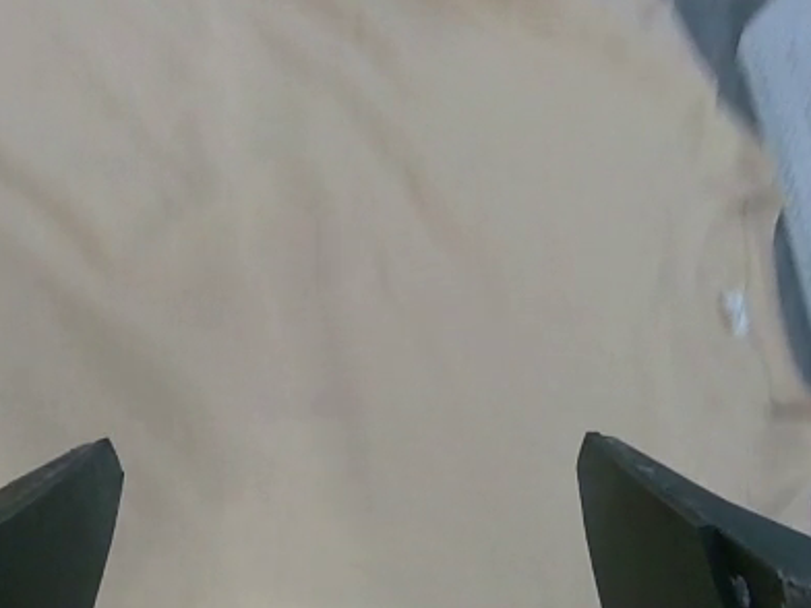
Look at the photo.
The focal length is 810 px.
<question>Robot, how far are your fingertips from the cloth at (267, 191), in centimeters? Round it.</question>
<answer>I estimate 27 centimeters.</answer>
